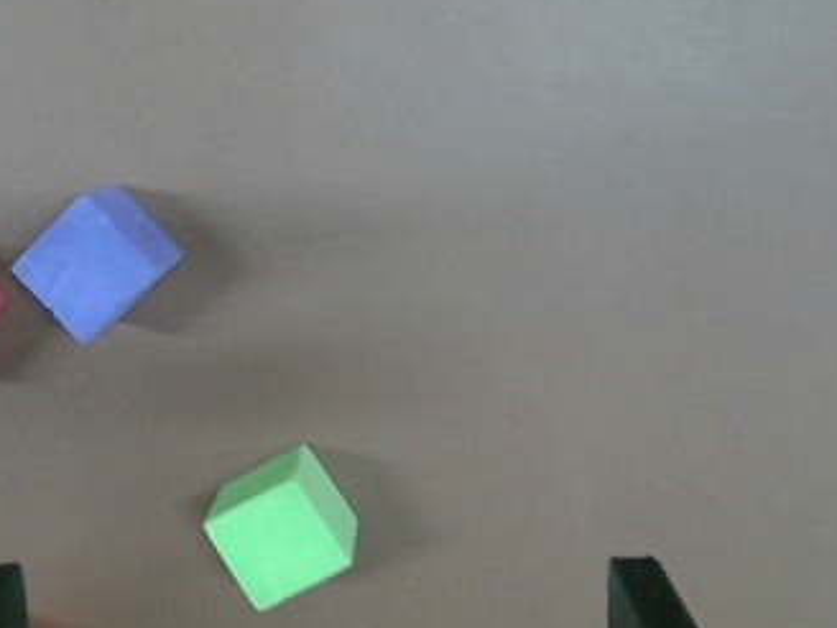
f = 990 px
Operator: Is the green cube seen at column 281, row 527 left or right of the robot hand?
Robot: left
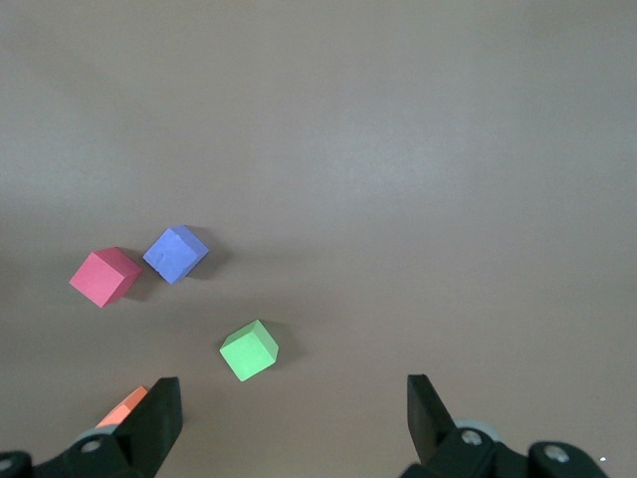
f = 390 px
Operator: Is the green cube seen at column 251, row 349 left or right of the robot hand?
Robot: left
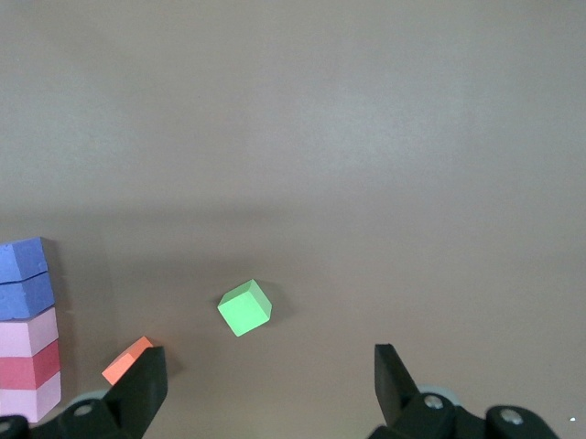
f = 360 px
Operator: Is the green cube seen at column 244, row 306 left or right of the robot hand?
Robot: left
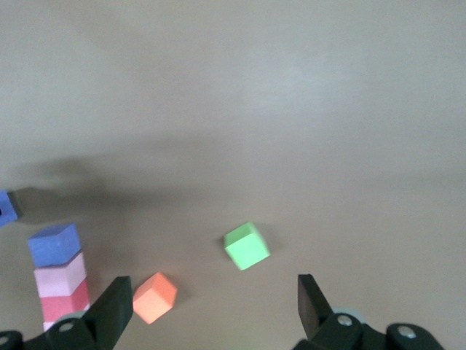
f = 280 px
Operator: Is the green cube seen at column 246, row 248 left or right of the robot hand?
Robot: right
